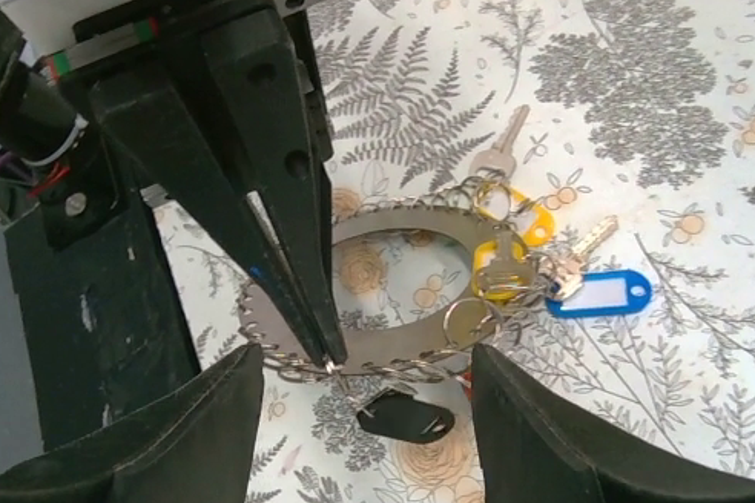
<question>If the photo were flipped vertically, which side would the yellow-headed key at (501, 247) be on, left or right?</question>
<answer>right</answer>
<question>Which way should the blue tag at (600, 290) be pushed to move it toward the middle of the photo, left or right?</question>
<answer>left</answer>
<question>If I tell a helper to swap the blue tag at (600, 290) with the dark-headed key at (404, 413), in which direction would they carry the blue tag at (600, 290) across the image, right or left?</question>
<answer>left</answer>
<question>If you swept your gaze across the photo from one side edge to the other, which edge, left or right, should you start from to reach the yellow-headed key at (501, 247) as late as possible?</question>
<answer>left</answer>
